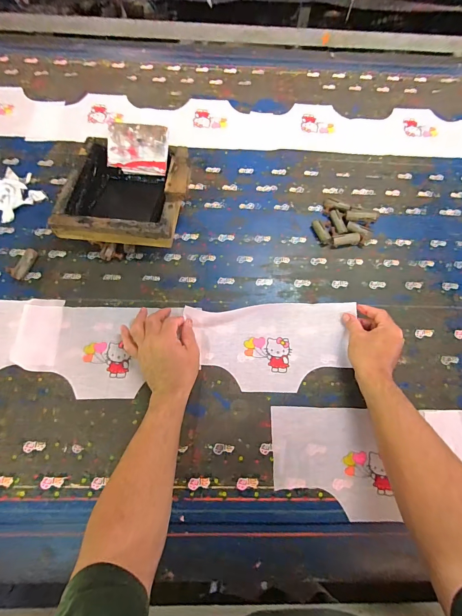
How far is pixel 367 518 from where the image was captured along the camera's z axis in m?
0.477

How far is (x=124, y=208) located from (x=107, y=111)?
328mm

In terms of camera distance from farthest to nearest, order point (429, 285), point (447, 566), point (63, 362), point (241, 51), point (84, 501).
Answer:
point (241, 51) > point (429, 285) > point (63, 362) > point (84, 501) > point (447, 566)

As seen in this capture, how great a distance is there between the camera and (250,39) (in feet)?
3.056

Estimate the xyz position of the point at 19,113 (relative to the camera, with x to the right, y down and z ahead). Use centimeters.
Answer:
(-53.7, -49.5, 78.2)

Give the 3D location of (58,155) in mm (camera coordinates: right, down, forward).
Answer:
(-404, -358, 720)

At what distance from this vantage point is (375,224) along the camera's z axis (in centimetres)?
67.5

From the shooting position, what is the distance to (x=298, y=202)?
0.690m

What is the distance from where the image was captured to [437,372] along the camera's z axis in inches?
22.23

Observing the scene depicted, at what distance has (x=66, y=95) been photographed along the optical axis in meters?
0.797

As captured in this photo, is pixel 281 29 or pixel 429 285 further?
pixel 281 29

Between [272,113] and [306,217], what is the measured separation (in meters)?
0.336

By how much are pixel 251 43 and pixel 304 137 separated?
0.428 meters

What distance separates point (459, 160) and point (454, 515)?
80.1cm

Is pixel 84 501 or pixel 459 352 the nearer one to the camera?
pixel 84 501

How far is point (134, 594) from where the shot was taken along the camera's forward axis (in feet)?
1.101

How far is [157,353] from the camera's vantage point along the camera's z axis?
1.603ft

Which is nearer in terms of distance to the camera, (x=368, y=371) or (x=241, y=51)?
(x=368, y=371)

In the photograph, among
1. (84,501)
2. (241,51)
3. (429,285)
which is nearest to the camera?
(84,501)

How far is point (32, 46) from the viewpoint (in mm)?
883

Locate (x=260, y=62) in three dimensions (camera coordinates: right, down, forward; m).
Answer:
(0.085, -0.710, 0.888)

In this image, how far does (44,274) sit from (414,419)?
0.684m

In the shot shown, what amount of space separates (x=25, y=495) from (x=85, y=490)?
8.9cm
